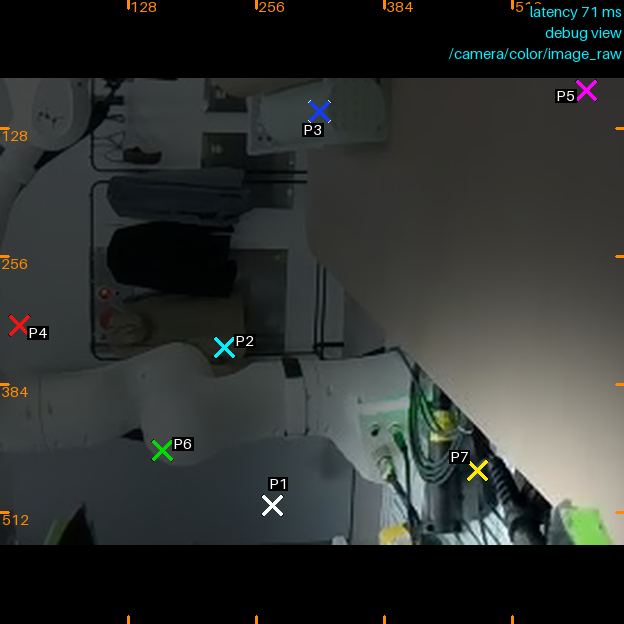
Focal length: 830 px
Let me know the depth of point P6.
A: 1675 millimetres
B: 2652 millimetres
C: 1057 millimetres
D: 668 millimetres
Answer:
C
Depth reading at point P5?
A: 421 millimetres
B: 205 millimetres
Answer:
A
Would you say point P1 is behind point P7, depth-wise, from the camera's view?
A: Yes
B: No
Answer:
A
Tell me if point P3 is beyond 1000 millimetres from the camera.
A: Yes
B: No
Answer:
B
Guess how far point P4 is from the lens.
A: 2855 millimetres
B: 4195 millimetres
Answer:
B
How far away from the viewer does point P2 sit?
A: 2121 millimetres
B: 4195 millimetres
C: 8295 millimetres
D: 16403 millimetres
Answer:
B
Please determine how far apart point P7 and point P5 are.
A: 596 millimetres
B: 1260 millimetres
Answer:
A
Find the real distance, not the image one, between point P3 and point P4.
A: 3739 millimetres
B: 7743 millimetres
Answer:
A
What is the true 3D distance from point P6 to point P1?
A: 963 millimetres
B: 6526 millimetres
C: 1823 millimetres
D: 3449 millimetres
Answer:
D
